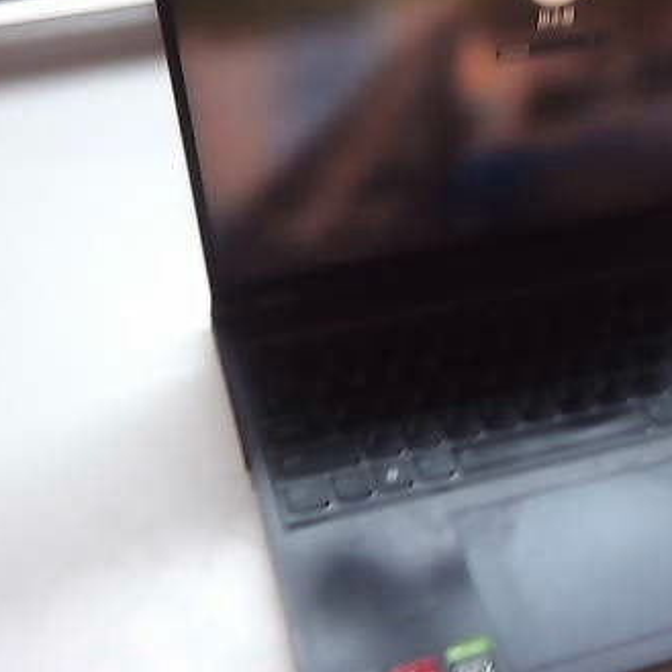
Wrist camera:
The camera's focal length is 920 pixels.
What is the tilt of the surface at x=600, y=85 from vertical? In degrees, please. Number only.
6
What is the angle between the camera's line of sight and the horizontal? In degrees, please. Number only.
42
